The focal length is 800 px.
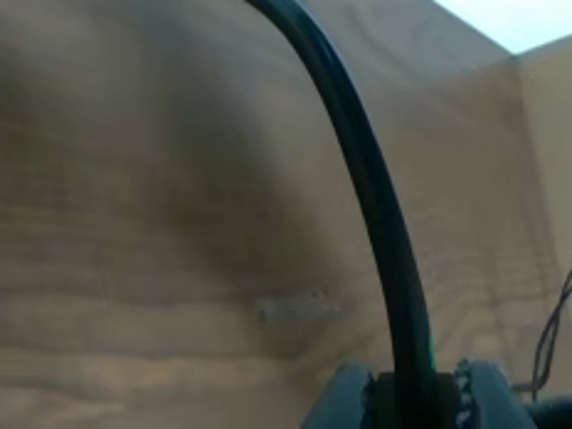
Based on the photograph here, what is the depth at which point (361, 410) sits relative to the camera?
82 millimetres

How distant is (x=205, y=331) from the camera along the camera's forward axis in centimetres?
43.7

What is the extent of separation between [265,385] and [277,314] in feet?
0.14

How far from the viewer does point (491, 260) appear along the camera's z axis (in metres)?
0.75

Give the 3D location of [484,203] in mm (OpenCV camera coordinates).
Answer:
(196, -10, 776)

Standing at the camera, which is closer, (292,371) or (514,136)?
(292,371)

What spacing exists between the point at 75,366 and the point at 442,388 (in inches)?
11.84

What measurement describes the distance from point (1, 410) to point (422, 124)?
1.488 feet

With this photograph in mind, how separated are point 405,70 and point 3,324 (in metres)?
0.45

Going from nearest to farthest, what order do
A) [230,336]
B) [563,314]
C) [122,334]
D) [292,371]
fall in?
1. [122,334]
2. [230,336]
3. [292,371]
4. [563,314]

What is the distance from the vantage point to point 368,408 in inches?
3.43

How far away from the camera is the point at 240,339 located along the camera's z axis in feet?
1.49

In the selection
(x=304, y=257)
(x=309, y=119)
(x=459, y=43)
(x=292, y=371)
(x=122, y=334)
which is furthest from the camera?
(x=459, y=43)

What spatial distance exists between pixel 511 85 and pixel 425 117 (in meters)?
0.27

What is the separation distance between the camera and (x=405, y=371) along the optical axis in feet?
0.31

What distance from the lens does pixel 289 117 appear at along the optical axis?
542 mm

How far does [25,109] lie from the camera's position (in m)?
0.38

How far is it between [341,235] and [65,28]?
237 mm

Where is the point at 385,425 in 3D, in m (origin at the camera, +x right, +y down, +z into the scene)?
(0.011, 0.022, 0.087)

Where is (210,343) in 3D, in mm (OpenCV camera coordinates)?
(-37, 66, 438)

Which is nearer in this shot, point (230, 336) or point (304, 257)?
point (230, 336)

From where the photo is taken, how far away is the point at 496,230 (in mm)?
781
